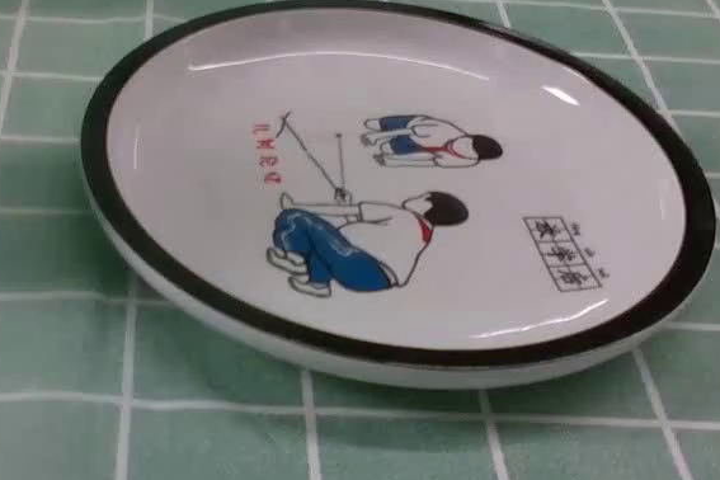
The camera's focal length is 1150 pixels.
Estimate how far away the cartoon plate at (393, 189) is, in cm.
33.8
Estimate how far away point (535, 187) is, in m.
0.38
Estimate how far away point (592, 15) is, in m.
0.48
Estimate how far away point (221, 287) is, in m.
0.33
